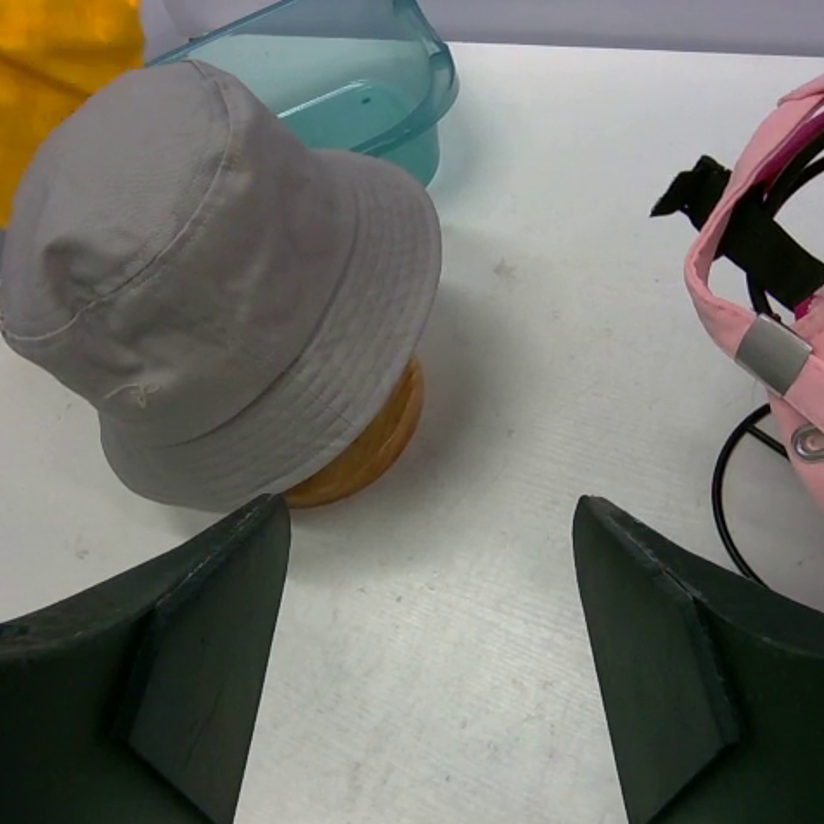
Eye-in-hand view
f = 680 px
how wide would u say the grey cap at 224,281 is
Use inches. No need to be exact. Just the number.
7

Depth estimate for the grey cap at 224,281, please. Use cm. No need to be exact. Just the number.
29

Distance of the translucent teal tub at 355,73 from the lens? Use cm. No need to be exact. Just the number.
65

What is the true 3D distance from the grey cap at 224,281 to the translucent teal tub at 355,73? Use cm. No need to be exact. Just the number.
45

